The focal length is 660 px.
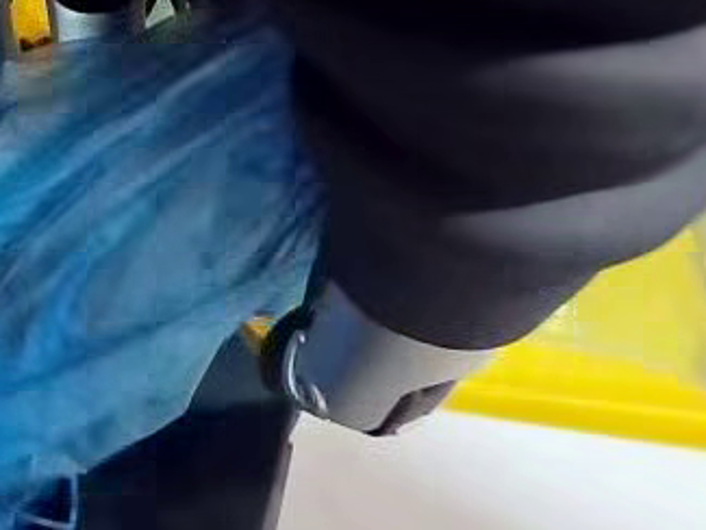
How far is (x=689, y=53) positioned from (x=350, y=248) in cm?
4.4

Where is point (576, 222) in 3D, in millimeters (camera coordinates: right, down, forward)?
(24, -5, 79)

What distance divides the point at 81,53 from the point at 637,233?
86 mm

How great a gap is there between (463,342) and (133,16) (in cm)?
8.2

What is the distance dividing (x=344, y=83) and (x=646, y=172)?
33mm

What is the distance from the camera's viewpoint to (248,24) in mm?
95

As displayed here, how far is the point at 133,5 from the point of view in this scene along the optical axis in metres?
0.12

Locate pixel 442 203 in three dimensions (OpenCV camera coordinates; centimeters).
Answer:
(1.0, -0.7, 7.7)

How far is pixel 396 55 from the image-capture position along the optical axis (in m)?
0.06

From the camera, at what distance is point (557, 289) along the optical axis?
0.09 meters

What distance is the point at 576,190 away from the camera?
2.98 inches

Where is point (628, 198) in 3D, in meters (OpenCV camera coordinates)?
(0.030, -0.007, 0.078)

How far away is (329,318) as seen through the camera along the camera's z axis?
9.7 centimetres

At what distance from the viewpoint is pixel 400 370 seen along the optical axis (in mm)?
100

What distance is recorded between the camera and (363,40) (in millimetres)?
65

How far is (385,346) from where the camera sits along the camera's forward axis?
3.74 inches

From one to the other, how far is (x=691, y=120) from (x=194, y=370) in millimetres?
83
